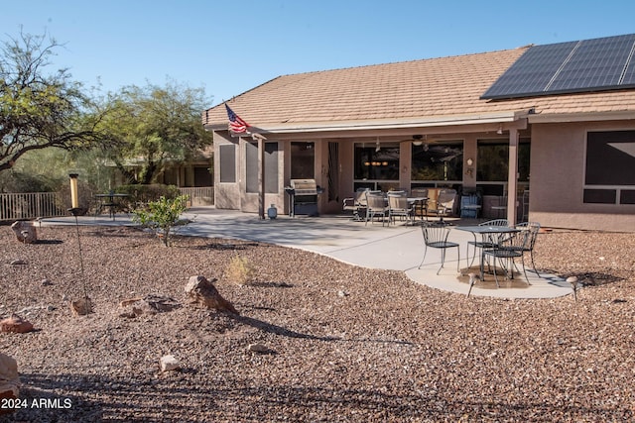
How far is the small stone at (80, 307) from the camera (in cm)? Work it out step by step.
Opposite edges: (70, 306), (92, 306)
Real size: about 26.5 cm
Size in the image = 92 - 70 = 22 px
Focal length: about 550 px
Distance from the camera = focal length * real size / size in the image = 550 * 26.5 / 22 = 662.5 cm
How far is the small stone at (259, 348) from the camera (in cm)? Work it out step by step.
Opposite edges: (247, 347), (269, 349)
Real size: about 21.7 cm
Size in the image = sqrt((269 - 247)^2 + (349 - 347)^2) = 22 px
Distance from the camera = focal length * real size / size in the image = 550 * 21.7 / 22 = 542.5 cm
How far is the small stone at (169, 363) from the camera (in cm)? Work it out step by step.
Opposite edges: (159, 363), (180, 363)
Real size: about 17.4 cm
Size in the image = 180 - 159 = 21 px
Distance from the camera = focal length * real size / size in the image = 550 * 17.4 / 21 = 455.7 cm
